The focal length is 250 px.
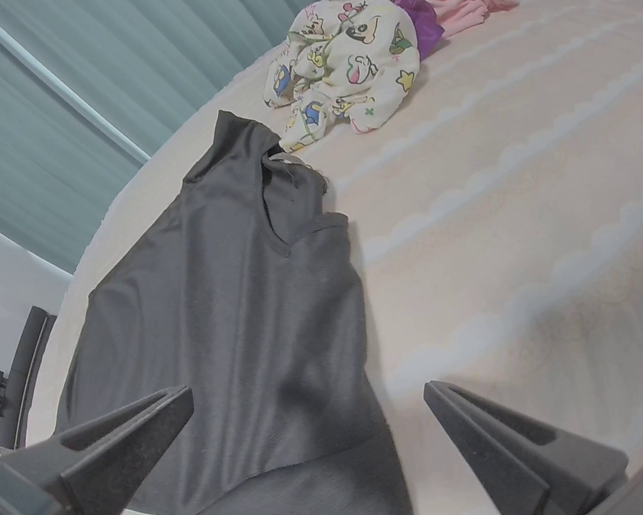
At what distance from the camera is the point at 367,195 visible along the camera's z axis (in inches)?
7.48

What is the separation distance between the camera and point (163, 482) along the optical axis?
0.131 metres

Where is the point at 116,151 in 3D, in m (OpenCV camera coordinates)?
(-1.325, -0.705, 1.283)

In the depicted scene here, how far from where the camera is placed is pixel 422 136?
191 millimetres

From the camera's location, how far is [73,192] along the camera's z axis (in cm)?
132.0

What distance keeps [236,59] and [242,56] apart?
3.4 cm

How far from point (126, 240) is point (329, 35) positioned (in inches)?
24.18

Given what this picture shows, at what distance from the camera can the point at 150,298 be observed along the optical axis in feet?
0.926

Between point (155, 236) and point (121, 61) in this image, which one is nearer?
point (155, 236)

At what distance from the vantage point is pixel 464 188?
15.0 cm

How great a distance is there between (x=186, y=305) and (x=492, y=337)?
245 mm

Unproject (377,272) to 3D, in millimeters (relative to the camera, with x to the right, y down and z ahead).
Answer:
(34, 9, 152)

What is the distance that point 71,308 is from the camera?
61.9cm

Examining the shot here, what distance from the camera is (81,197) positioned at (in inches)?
54.16

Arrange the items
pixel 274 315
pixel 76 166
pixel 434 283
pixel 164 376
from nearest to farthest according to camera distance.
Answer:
pixel 434 283, pixel 274 315, pixel 164 376, pixel 76 166

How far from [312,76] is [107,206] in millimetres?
2014

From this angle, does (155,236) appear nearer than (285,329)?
No

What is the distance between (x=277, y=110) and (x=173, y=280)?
31.9 centimetres

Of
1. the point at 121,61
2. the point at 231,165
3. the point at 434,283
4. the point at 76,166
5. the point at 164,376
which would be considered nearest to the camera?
the point at 434,283

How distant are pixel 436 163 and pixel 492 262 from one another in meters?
0.087

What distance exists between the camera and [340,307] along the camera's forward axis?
5.51 inches

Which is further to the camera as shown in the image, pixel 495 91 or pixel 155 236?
pixel 155 236

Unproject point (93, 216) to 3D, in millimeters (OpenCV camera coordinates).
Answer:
(-1758, -328, 1513)
